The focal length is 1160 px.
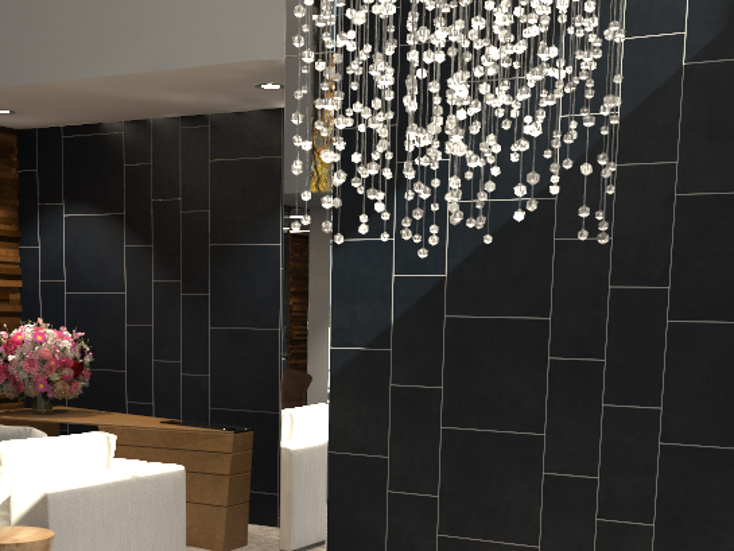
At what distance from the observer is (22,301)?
29.5ft

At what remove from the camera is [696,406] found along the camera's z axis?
5300 millimetres

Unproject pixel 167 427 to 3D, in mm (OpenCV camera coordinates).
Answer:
(-1263, 955, 7291)

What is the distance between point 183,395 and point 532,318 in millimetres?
3372

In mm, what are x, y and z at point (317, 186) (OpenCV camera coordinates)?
(-263, -448, 6280)

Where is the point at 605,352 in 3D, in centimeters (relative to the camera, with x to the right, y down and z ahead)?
(112, 36, 551)

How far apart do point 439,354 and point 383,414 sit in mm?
446

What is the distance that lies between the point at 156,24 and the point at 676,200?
10.1ft

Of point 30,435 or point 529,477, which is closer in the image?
point 529,477

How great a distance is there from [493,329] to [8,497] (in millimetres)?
2462

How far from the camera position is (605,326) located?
552 centimetres

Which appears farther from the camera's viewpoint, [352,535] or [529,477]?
[352,535]

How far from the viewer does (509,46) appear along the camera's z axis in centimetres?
425

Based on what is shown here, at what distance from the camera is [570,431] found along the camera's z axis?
5569 mm

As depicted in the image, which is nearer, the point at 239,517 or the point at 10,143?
the point at 239,517

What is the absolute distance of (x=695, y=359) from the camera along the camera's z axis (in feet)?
17.4

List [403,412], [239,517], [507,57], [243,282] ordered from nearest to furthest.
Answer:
[507,57]
[403,412]
[239,517]
[243,282]

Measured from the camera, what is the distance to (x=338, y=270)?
244 inches

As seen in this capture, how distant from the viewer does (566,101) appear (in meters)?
5.67

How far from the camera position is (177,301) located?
327 inches

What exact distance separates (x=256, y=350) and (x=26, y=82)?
7.24 ft

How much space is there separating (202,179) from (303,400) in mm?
2473

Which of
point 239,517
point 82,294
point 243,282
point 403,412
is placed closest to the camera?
point 403,412
